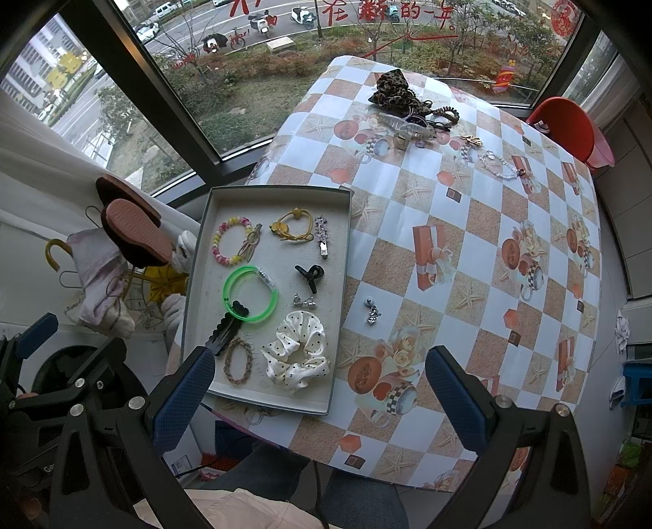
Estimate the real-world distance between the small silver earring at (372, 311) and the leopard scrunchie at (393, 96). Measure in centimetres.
Around 38.8 centimetres, point to point.
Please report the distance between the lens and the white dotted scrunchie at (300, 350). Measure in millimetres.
306 millimetres from the camera.
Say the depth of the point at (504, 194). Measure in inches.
About 13.3 inches.
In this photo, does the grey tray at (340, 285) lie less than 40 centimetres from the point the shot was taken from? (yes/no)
Yes
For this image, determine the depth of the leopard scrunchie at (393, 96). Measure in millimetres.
Close to 358 millimetres.
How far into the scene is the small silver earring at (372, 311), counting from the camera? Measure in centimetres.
Roughly 32.5 centimetres.
